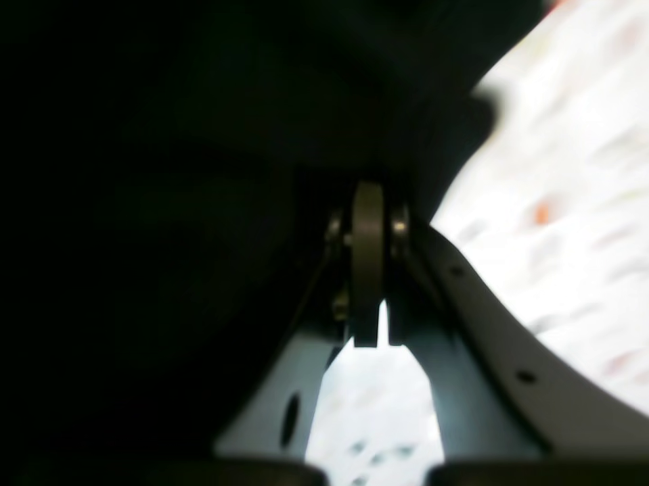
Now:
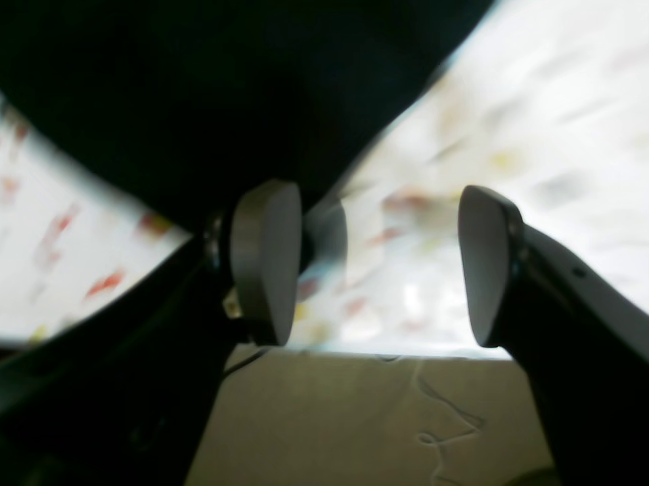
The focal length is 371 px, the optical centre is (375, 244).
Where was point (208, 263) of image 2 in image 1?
on the gripper
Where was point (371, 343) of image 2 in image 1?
out of view
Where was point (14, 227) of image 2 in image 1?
out of view
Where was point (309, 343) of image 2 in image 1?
out of view
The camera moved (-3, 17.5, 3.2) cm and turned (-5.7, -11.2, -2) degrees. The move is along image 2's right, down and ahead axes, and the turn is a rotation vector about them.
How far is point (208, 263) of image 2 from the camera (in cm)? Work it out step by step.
In image 1: it moves with the camera, so can't triangulate
Depth: about 8.0 cm
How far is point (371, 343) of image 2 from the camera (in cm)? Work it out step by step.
In image 1: out of view, so can't triangulate
Depth: about 18.2 cm
